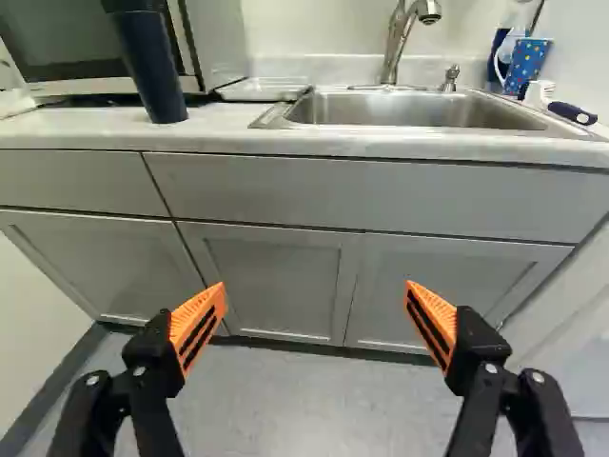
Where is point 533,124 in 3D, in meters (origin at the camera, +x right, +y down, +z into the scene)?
(0.455, -0.236, 0.458)

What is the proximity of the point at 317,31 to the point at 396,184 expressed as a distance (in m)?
0.704

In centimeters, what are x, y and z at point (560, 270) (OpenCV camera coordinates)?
(57.4, 7.6, 51.4)

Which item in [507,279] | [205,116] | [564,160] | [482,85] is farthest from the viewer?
[482,85]

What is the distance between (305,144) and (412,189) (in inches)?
8.34

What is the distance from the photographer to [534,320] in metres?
0.581

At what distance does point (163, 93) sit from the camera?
41.2 centimetres

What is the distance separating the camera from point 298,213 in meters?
0.480

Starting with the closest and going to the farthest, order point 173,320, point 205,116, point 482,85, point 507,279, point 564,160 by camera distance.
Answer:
point 173,320 < point 564,160 < point 205,116 < point 507,279 < point 482,85

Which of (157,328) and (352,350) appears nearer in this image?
(157,328)

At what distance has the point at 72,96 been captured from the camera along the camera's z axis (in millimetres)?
619

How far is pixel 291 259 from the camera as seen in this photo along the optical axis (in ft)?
1.894

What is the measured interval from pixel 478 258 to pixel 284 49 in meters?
0.909

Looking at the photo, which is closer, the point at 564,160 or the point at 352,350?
the point at 564,160

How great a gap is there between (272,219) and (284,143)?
0.543 feet

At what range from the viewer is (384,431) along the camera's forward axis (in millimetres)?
742

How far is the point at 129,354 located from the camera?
0.104 m

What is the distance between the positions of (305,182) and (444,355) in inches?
14.27

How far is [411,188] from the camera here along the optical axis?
0.420 metres

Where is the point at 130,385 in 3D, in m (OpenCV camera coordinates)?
(-0.080, 0.064, 0.098)

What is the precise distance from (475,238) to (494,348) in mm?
458

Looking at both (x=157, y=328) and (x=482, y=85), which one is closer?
(x=157, y=328)

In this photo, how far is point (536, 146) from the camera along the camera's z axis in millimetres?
357
